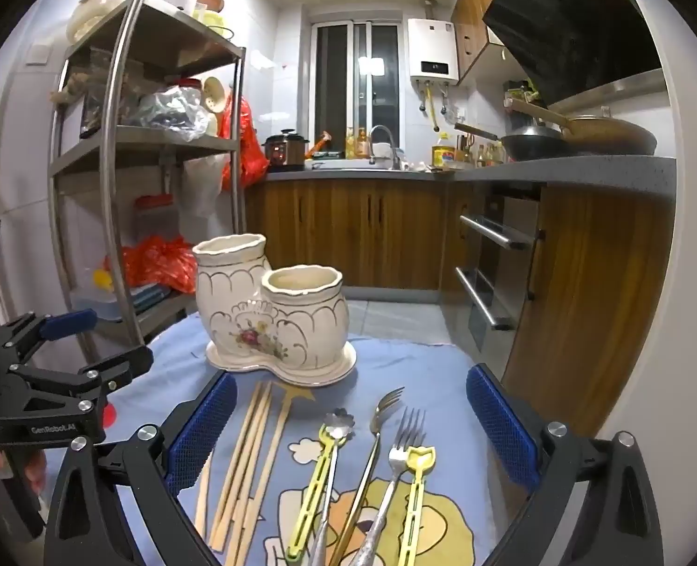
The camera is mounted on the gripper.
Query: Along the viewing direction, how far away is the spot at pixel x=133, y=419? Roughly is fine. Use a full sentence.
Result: In camera coordinates, the spot at pixel x=133, y=419 has a depth of 0.21 m.
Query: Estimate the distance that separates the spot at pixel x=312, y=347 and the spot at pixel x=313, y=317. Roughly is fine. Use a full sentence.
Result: A string stretched from the spot at pixel x=312, y=347 to the spot at pixel x=313, y=317 would measure 0.03 m.
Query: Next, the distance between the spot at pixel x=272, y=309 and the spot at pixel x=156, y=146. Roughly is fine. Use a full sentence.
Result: Between the spot at pixel x=272, y=309 and the spot at pixel x=156, y=146, the distance is 0.60 m.
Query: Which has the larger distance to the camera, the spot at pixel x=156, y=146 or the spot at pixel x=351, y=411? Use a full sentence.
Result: Of the spot at pixel x=156, y=146 and the spot at pixel x=351, y=411, the one sitting further away is the spot at pixel x=156, y=146.
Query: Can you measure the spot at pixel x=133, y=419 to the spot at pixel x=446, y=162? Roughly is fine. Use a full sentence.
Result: The 3D distance between the spot at pixel x=133, y=419 and the spot at pixel x=446, y=162 comes to 2.00 m.
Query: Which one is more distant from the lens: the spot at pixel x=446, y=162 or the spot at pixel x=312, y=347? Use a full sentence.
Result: Of the spot at pixel x=446, y=162 and the spot at pixel x=312, y=347, the one with the larger depth is the spot at pixel x=446, y=162.
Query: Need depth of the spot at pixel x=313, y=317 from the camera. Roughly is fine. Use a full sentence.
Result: The z-distance from the camera to the spot at pixel x=313, y=317 is 0.26 m.
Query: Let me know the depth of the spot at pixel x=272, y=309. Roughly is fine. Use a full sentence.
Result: Seen from the camera, the spot at pixel x=272, y=309 lies at a depth of 0.26 m.
